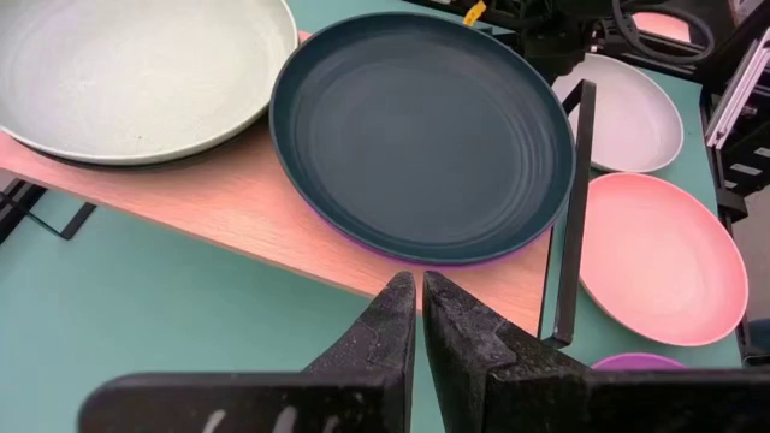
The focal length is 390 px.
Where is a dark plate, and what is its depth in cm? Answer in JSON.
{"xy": [421, 125], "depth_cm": 28.2}
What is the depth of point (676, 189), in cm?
44.9
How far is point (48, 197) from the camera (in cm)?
39.2
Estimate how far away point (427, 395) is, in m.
0.346
